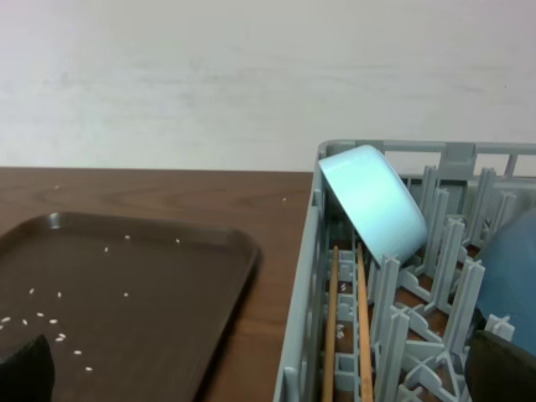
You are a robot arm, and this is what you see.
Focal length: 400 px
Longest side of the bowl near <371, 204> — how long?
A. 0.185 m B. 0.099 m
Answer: B
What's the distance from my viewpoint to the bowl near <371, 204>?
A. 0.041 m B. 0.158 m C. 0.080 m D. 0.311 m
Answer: D
